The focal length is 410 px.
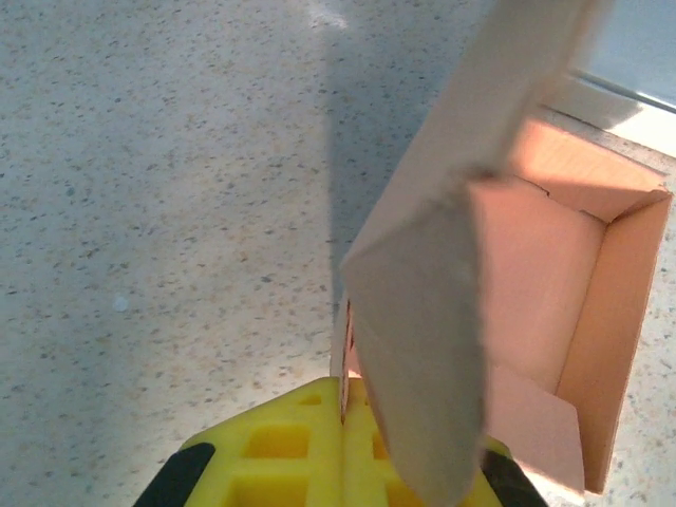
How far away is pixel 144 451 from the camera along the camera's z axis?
182 millimetres

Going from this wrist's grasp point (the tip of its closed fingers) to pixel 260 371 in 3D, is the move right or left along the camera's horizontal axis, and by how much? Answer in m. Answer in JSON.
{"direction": "left", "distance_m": 0.038}

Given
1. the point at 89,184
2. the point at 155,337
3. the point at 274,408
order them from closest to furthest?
the point at 274,408 < the point at 155,337 < the point at 89,184

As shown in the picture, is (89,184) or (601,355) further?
(89,184)

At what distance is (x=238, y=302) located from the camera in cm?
20.7

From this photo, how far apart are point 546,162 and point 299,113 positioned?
142 millimetres

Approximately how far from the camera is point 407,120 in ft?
0.820

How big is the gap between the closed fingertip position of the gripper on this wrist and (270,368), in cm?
11.2

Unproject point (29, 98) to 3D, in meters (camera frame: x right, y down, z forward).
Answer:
(-0.181, -0.090, 0.238)

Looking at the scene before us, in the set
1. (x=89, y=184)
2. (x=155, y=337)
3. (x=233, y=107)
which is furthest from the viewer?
(x=233, y=107)

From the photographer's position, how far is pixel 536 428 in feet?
0.509

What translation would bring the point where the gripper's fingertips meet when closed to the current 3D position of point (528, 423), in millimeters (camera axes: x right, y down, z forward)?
(72, 31, 63)

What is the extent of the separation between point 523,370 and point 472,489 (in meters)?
0.168

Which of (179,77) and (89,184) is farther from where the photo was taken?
(179,77)

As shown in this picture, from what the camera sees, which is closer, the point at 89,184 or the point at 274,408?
the point at 274,408

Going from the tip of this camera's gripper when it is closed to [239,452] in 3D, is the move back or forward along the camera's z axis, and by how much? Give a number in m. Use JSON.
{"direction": "back", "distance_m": 0.031}

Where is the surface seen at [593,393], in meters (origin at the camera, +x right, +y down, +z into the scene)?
(0.111, 0.061, 0.178)

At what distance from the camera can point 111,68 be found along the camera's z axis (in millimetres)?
249

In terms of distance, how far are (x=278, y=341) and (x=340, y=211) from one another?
3.04 inches

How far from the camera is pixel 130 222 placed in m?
0.217

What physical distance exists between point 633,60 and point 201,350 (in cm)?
28.7

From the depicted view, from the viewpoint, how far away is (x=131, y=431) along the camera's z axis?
184 mm

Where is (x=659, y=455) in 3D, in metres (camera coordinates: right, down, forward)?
(0.154, 0.097, 0.195)

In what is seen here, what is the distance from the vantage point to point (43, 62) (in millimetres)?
247

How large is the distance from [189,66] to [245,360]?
183 mm

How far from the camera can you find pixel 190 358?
0.645 ft

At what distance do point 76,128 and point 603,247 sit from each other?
0.995 ft
